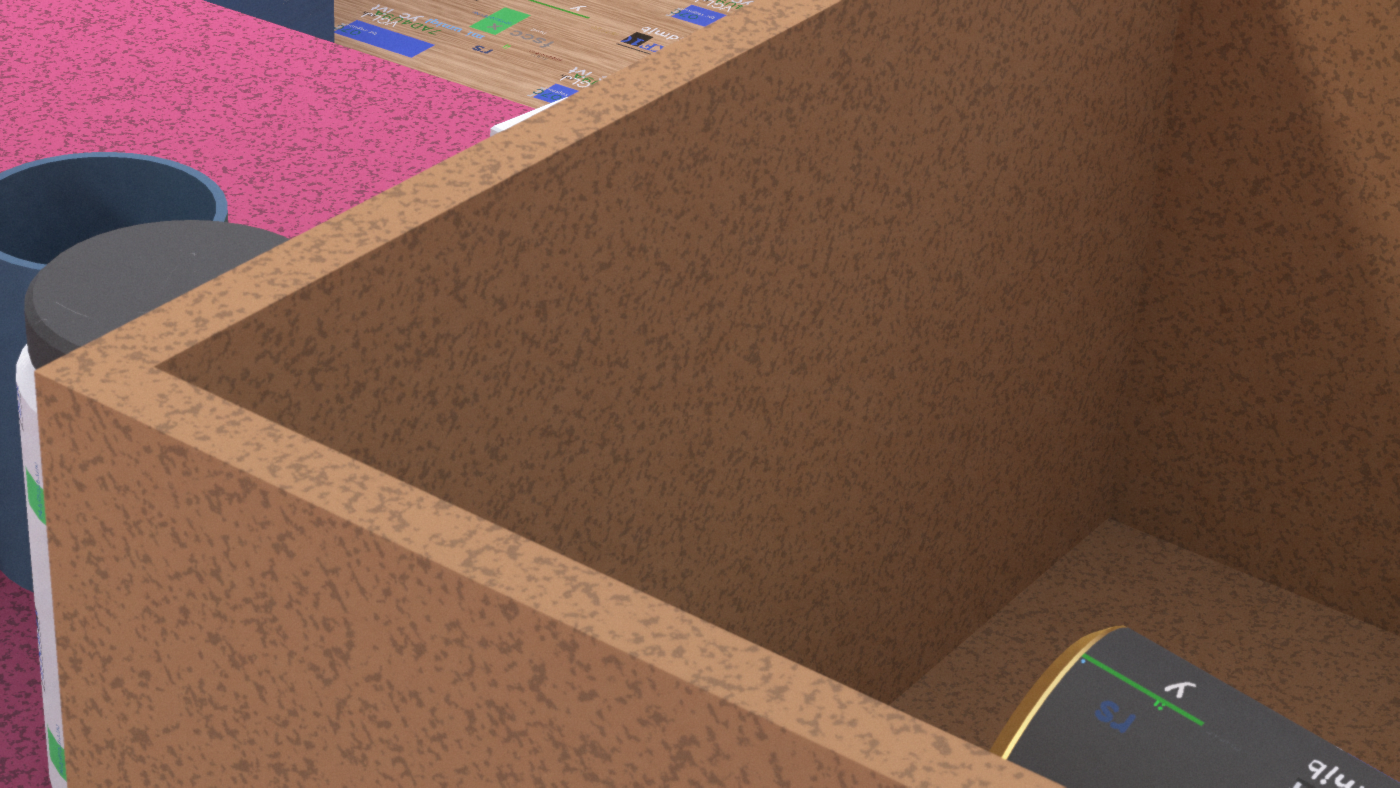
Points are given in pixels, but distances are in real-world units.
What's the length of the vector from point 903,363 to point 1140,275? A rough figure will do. 0.13 m
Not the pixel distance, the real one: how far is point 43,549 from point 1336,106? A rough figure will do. 0.34 m
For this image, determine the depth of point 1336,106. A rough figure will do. 0.76 m
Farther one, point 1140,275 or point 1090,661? point 1140,275
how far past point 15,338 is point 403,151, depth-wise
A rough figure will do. 0.29 m
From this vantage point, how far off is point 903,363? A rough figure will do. 0.72 m
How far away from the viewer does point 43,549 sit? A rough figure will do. 0.69 m
